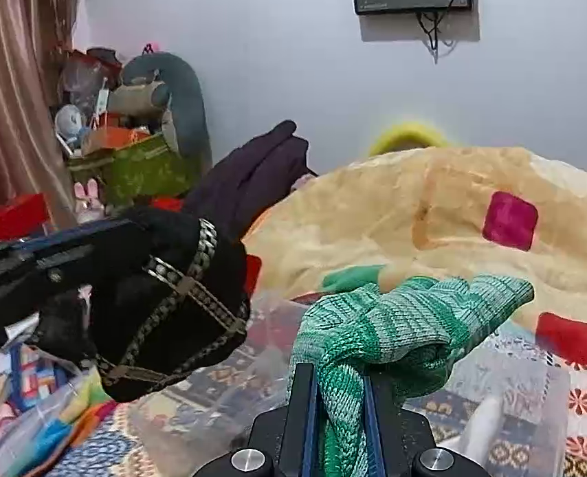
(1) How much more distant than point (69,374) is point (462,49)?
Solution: 52.3 cm
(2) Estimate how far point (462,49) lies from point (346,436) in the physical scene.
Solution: 146.3 cm
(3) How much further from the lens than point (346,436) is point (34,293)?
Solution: 2.2 cm
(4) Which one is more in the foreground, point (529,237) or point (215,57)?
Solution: point (529,237)
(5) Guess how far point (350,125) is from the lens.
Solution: 158.5 cm
